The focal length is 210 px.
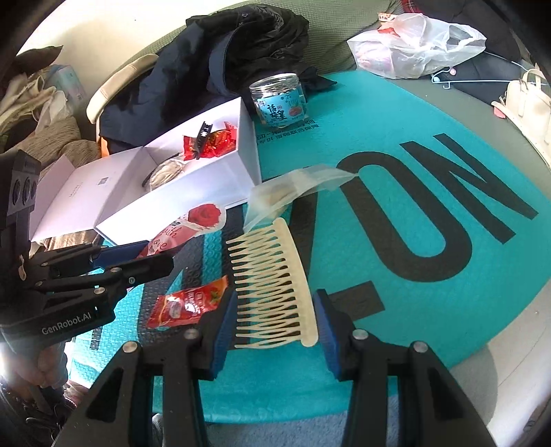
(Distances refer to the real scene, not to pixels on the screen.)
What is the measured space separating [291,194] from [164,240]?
109mm

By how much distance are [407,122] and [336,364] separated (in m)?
0.323

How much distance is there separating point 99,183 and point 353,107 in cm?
46.2

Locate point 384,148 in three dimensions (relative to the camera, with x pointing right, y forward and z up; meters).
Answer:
(0.132, 0.214, 0.107)

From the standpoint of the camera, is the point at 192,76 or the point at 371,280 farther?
the point at 192,76

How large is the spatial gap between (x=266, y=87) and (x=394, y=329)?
313mm

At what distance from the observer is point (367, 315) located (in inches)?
4.58

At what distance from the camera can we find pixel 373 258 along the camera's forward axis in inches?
5.59

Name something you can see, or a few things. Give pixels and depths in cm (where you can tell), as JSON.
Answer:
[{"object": "cream hair comb", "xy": [276, 275]}, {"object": "red ketchup sachet", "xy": [188, 303], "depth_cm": 16.0}, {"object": "pouch", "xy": [186, 227], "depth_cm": 15.1}]

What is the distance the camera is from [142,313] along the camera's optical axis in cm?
17.7

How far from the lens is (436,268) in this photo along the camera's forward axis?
0.116m

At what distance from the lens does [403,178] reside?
0.178 metres

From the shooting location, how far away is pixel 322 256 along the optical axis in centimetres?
15.8

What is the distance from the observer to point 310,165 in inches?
9.13

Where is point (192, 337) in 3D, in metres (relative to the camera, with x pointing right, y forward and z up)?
(-0.032, 0.073, -0.039)

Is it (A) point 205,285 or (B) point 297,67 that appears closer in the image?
(A) point 205,285

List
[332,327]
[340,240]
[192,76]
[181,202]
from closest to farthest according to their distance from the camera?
[332,327] < [340,240] < [181,202] < [192,76]

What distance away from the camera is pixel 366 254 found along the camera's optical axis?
0.146 meters
